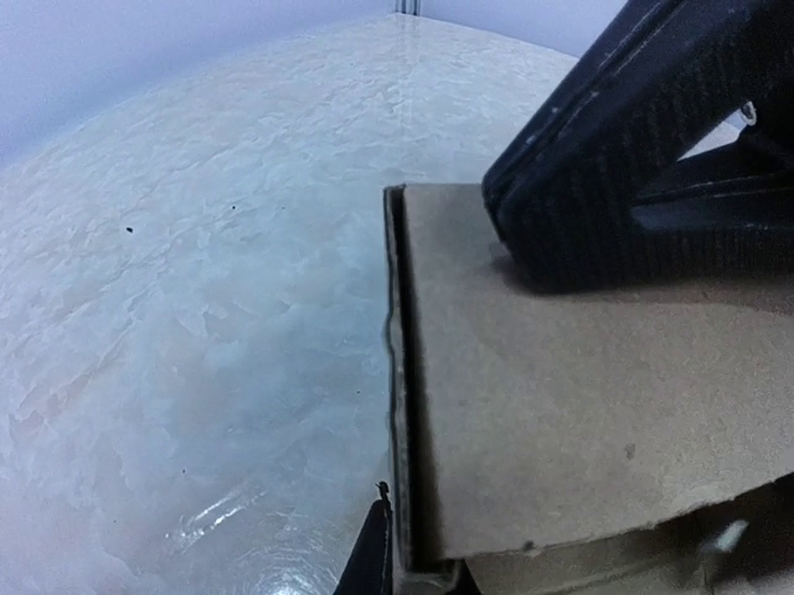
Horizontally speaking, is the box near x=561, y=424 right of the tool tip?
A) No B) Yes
B
